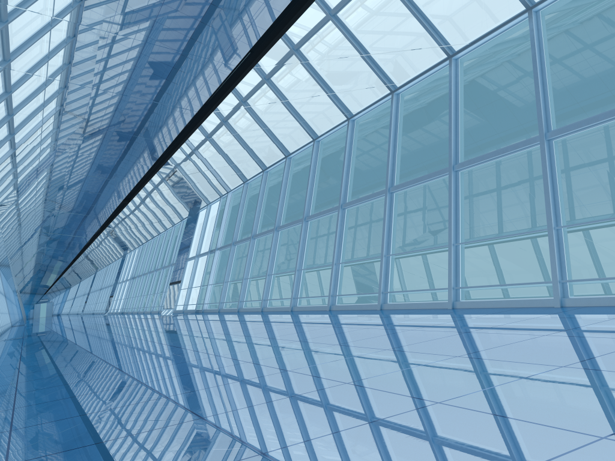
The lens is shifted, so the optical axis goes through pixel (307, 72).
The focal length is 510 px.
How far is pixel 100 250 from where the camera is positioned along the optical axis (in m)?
31.0

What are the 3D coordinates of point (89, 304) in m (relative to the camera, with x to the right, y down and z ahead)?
(-21.76, 23.19, 50.69)

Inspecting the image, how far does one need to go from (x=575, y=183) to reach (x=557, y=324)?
53.5 meters

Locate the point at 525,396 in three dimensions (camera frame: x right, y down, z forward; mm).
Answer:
(1124, 1675, 2625)

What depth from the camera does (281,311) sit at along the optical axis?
13.1m

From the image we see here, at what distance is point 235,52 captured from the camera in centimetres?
679

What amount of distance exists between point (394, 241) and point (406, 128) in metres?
11.3

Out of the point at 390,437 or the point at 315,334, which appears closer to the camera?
the point at 390,437

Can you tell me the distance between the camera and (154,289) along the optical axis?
47.3 meters

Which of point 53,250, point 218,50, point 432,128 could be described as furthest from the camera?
point 432,128

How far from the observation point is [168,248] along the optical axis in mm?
29022

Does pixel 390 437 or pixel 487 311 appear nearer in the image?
pixel 390 437

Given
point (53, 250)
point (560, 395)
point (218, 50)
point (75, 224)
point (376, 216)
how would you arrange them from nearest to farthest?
point (560, 395) < point (218, 50) < point (75, 224) < point (53, 250) < point (376, 216)

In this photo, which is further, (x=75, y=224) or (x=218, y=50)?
(x=75, y=224)

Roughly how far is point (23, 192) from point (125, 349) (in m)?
9.29

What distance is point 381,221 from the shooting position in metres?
40.5

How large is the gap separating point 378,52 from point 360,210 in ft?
110

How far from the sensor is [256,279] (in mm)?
33304

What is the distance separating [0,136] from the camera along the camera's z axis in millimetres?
10590

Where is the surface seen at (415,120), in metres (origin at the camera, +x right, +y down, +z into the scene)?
(10.41, 4.69, 48.81)

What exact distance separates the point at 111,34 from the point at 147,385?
13.2ft

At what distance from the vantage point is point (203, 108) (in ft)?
29.4

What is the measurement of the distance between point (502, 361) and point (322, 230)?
34415mm
